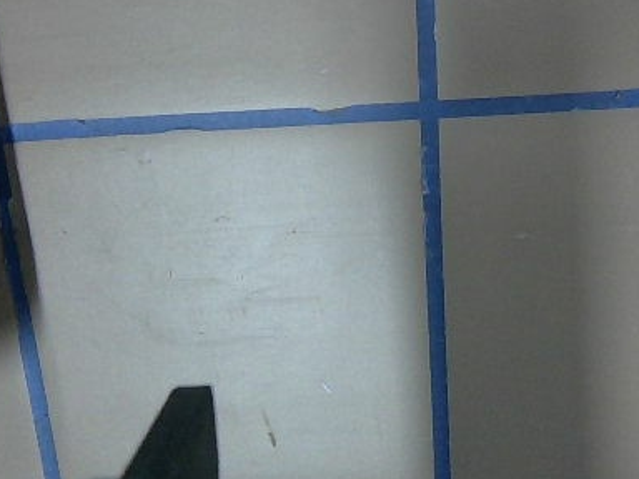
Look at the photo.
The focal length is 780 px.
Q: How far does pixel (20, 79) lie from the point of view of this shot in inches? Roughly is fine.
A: 17
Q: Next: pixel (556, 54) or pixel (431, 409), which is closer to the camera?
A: pixel (556, 54)
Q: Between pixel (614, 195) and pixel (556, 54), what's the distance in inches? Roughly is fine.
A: 3
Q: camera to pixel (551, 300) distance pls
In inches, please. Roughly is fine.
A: 17
